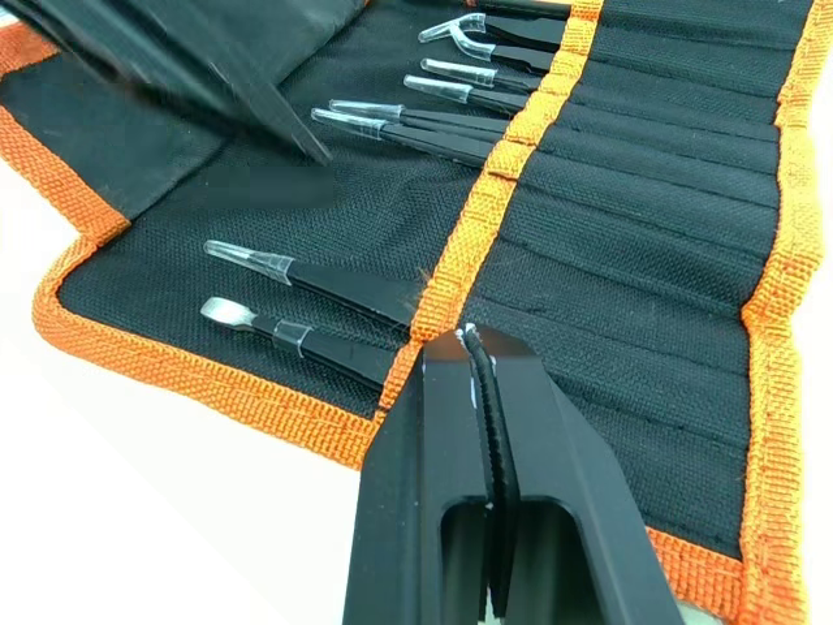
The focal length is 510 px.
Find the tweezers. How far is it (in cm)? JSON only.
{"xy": [539, 33], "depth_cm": 17.2}
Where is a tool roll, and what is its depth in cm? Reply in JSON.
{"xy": [634, 233], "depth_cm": 11.5}
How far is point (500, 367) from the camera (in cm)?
7.7
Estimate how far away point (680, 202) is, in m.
0.119
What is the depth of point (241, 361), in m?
0.110
